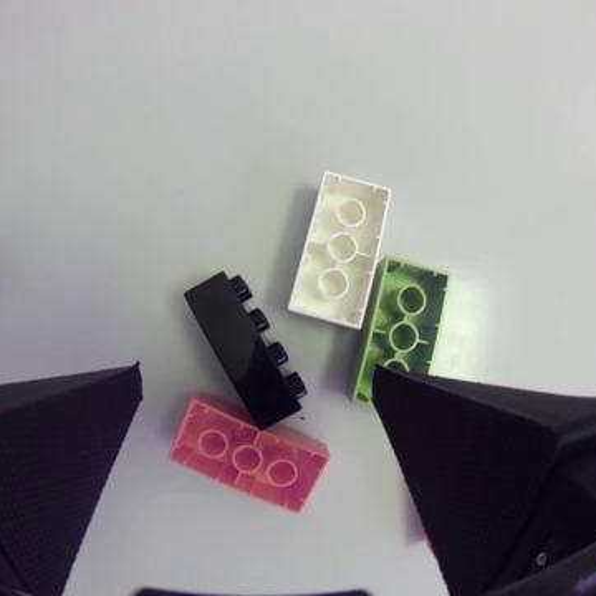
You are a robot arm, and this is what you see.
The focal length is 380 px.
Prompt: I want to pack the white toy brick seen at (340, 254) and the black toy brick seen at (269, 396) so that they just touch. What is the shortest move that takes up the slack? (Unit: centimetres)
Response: 1.1 cm

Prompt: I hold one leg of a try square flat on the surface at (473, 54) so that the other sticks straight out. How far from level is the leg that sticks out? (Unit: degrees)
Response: 90 degrees

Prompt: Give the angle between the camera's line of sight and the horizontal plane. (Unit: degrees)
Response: 85 degrees

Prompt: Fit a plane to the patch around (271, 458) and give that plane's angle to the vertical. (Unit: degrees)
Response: 84 degrees

